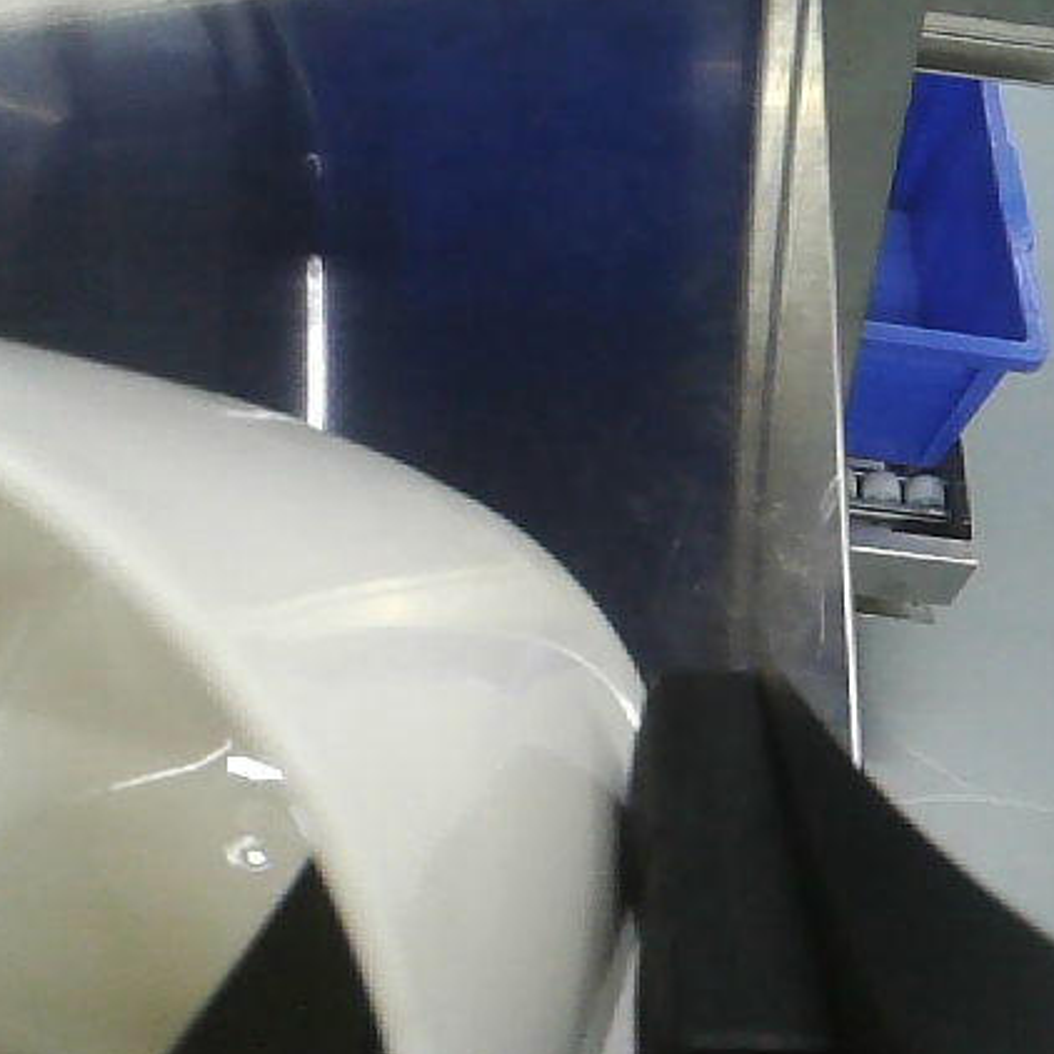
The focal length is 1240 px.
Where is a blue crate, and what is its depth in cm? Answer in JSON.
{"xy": [955, 300], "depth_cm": 109.7}
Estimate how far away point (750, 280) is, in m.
0.380
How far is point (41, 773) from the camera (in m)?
0.173
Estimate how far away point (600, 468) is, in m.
0.350
